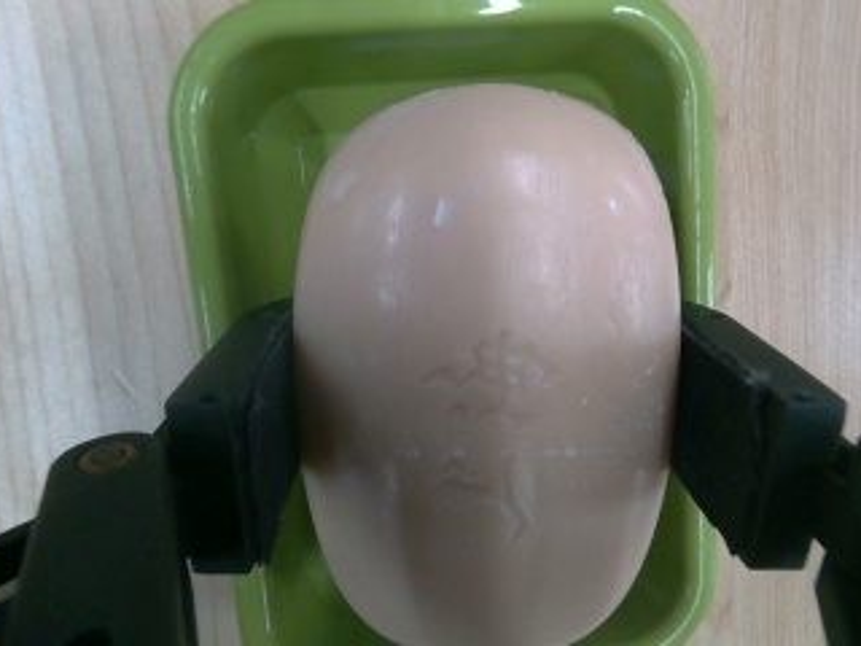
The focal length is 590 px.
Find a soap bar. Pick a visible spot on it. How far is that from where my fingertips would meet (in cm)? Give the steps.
Where the fingertips would meet: at (491, 367), depth ≈ 11.2 cm
Soap bar: at (488, 324), depth ≈ 7.5 cm
Ahead = object depth − fingertip depth = 7.5 − 11.2 = -3.7 cm
Right of the fingertips ≈ -0.3 cm
Down from the fingertips ≈ -0.8 cm
Distance = √(ahead² + right² + down²) = √((-3.7)² + (-0.3)² + (-0.8)²) = 3.8 cm
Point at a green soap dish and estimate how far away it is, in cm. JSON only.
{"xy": [302, 63], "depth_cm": 10.1}
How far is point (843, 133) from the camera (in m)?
0.136
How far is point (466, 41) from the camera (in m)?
0.090
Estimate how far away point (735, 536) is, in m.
0.078
